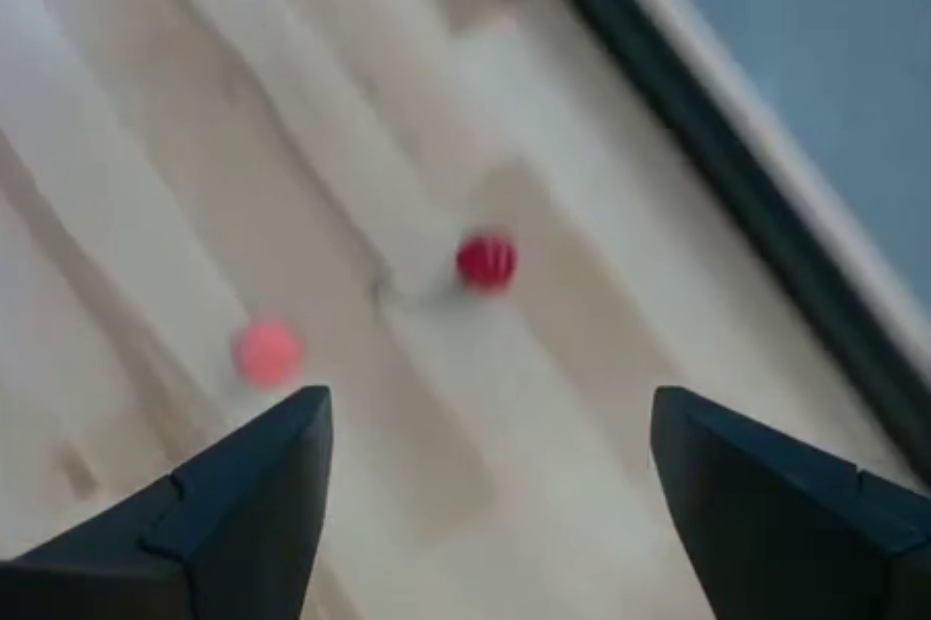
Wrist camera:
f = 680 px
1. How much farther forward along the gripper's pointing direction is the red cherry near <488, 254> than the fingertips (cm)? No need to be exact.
Approx. 16 cm.
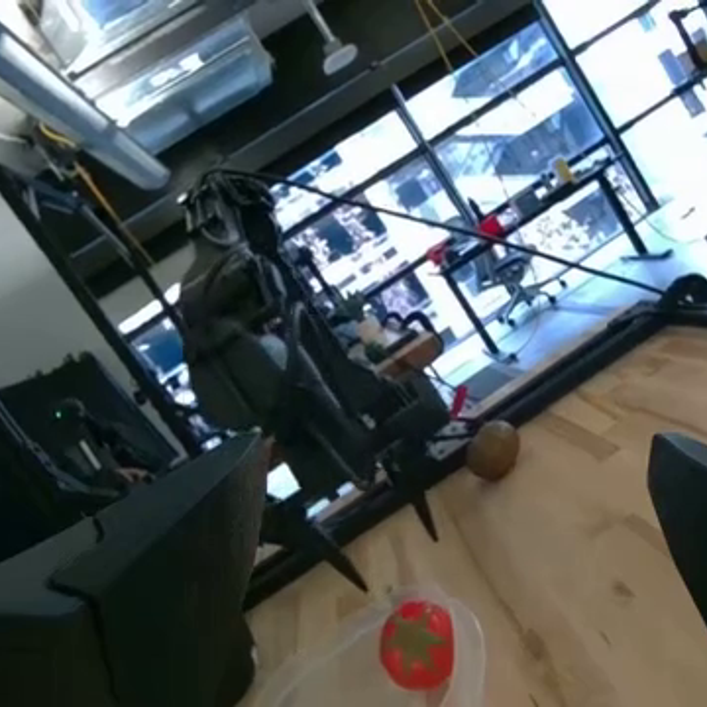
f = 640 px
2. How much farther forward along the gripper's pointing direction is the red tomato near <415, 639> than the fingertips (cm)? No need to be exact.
Approx. 22 cm.
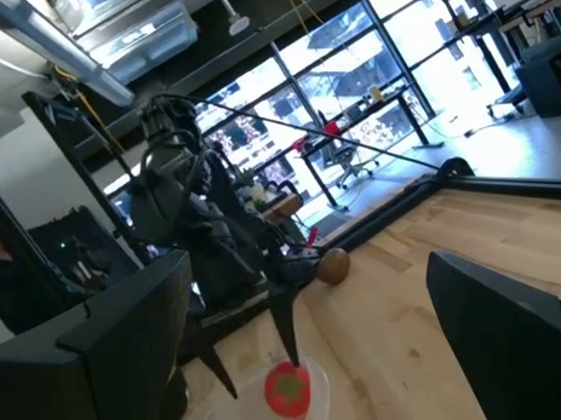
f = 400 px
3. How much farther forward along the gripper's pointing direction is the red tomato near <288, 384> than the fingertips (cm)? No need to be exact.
Approx. 22 cm.
